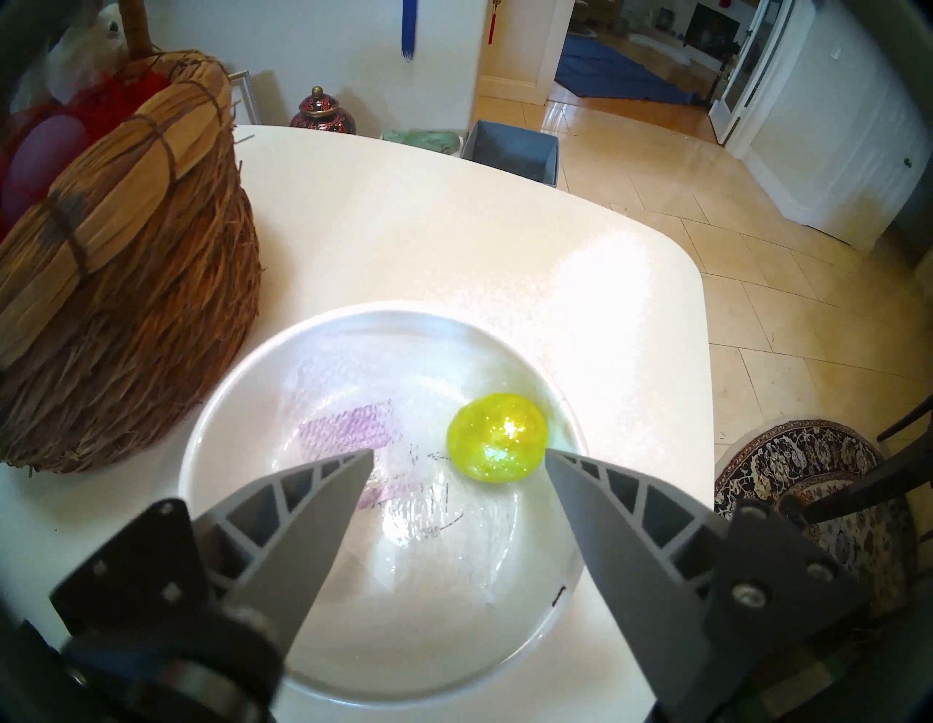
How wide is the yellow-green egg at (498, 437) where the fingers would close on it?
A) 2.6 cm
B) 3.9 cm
B)

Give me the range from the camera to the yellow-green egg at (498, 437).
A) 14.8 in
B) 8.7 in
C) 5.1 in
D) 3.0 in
C)

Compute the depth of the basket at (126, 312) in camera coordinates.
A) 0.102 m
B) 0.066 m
A)

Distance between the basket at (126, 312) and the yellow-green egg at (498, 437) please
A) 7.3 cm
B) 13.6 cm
B)

